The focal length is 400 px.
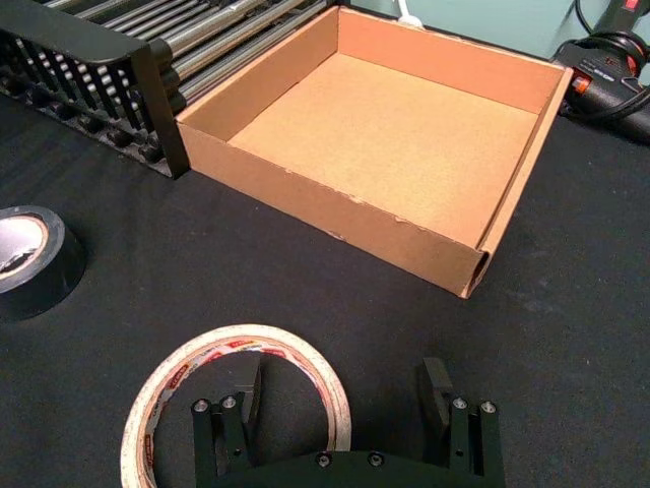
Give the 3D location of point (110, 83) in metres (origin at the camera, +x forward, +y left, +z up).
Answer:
(0.317, 0.174, 0.133)

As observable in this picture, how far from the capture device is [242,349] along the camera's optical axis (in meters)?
0.192

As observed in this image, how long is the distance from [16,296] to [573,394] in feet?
0.866

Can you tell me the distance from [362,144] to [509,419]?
0.196m

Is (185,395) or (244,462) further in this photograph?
(185,395)

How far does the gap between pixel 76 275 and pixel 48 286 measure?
1.7 cm

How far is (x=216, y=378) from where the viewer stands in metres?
0.184

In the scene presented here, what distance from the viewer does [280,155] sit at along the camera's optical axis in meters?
0.281

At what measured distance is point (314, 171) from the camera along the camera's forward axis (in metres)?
0.270

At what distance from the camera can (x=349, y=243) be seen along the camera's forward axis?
0.233 metres

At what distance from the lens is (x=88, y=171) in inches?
10.73

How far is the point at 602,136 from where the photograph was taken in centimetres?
29.6

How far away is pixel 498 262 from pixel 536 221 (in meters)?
0.045

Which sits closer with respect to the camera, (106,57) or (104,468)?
(104,468)

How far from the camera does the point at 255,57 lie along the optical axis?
0.947ft

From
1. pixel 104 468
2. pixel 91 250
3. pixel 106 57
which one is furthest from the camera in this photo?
pixel 91 250

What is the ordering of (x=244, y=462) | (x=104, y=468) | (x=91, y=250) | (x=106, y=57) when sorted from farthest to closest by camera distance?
(x=91, y=250), (x=106, y=57), (x=104, y=468), (x=244, y=462)

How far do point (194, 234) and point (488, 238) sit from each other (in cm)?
16.2

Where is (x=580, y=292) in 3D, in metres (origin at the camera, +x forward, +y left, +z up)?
(0.213, -0.136, -0.023)

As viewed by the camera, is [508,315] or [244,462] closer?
[244,462]

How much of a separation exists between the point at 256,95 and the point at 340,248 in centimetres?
14.5

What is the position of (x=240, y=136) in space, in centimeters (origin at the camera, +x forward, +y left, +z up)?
(29.3, 6.4, 8.3)

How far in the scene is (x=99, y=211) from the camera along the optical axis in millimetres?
249
